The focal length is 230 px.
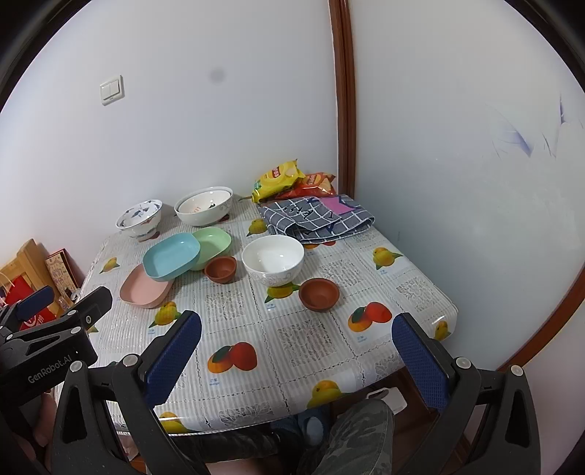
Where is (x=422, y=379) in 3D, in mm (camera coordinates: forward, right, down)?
(71, 52, 54)

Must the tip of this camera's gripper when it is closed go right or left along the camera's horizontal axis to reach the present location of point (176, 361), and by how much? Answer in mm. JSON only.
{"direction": "left", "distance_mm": 52}

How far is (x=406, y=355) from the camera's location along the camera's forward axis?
89mm

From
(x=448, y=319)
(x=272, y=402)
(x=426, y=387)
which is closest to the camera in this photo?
(x=426, y=387)

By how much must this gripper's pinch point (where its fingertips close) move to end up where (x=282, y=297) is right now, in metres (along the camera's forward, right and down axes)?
(0.291, -0.029, 0.055)

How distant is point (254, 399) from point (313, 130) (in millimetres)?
821

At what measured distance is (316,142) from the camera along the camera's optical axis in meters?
0.779

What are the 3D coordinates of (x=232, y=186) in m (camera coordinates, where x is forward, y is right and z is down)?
(0.768, -0.233, -0.227)

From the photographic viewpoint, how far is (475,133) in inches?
12.21

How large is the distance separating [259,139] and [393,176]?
0.466 meters

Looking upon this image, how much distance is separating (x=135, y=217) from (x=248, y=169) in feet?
1.481

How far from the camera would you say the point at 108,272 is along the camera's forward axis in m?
0.490

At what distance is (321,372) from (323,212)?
420 mm

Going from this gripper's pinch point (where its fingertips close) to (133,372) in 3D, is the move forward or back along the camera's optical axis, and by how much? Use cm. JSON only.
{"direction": "back", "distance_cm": 7.4}

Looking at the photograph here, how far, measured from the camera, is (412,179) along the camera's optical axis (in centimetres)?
55.5

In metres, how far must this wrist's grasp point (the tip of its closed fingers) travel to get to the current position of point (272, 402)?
0.229

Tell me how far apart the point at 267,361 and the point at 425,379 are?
0.294 m

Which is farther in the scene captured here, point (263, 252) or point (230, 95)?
point (230, 95)

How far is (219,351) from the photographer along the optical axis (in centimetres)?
33.1

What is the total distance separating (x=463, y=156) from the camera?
0.365 m

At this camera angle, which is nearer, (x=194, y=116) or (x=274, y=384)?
(x=274, y=384)

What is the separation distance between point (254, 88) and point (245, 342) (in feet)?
2.418

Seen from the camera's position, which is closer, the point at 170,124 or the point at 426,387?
the point at 426,387

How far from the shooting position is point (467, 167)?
1.195ft

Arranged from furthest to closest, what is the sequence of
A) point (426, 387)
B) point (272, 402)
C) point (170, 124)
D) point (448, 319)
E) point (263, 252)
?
1. point (170, 124)
2. point (263, 252)
3. point (448, 319)
4. point (272, 402)
5. point (426, 387)

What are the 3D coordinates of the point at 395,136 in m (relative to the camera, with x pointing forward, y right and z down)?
(0.557, 0.289, -0.332)

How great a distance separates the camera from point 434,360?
68mm
